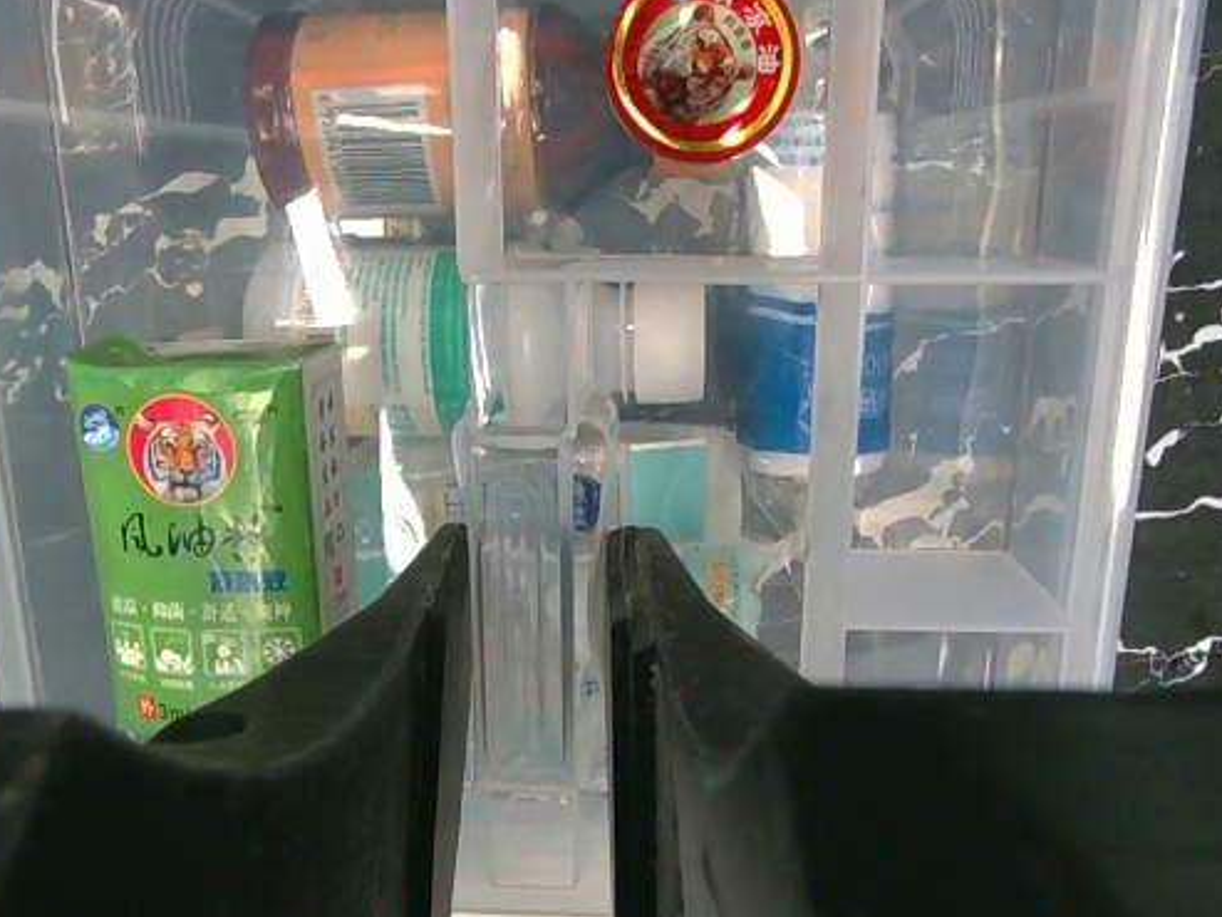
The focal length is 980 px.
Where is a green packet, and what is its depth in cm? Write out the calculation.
Pixel: (211, 442)
Opposite edges: (96, 541), (347, 510)
Size in the image = sqrt((347 - 96)^2 + (541 - 510)^2) = 253 px
Actual size: about 3.4 cm
Depth = focal length * actual size / size in the image = 980 * 3.4 / 253 = 13.2 cm
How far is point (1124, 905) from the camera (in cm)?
3.0
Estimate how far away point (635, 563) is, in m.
0.124
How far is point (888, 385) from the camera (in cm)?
24.1
